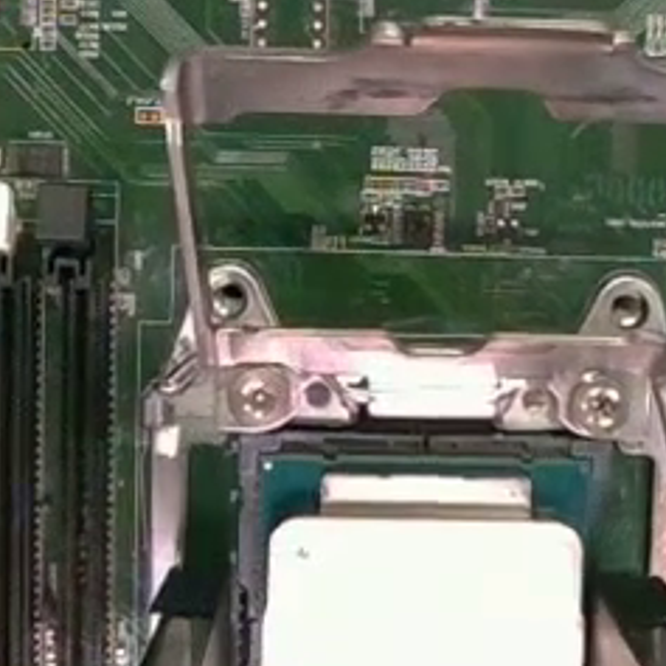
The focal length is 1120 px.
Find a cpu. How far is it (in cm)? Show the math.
Position in the image: (420, 658)
Edges: (249, 630), (583, 637)
Size in the image = sqrt((583 - 249)^2 + (637 - 630)^2) = 334 px
Real size ≈ 4.4 cm
Distance = focal length * real size / size in the image = 1120 * 4.4 / 334 = 14.8 cm
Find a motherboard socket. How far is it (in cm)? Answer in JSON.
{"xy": [251, 518], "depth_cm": 15.5}
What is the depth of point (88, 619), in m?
0.16
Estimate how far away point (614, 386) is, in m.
0.15
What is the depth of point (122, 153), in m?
0.15
